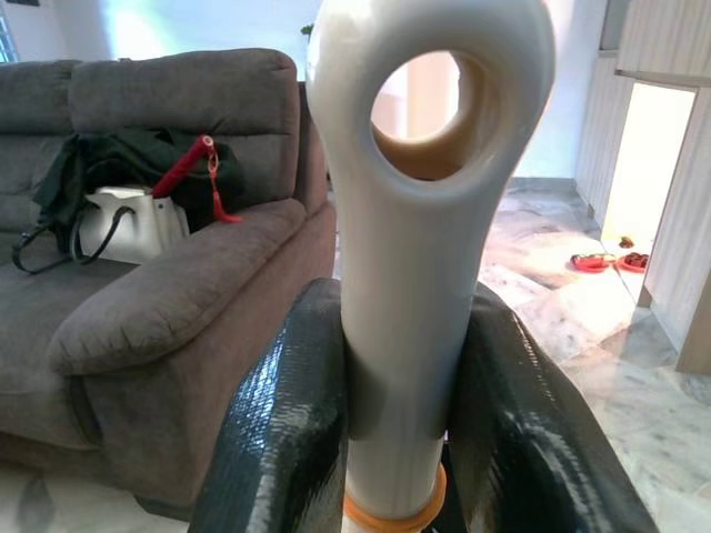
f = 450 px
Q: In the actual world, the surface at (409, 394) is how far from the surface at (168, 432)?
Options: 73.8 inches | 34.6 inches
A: 34.6 inches
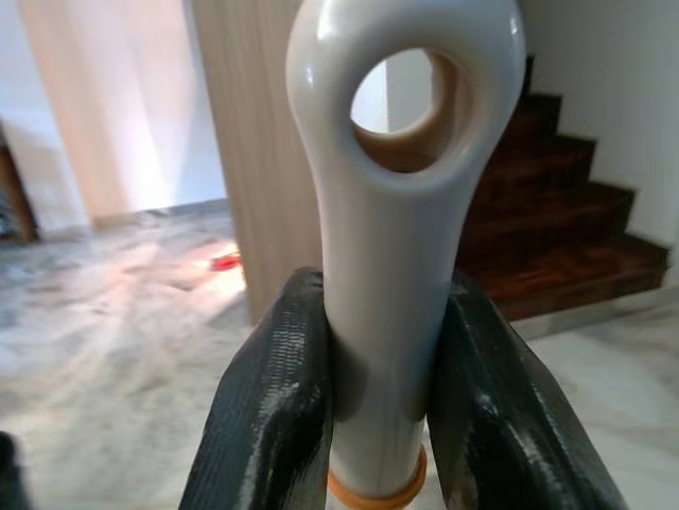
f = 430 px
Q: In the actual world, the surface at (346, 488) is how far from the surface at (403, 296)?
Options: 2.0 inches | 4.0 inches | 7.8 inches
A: 2.0 inches
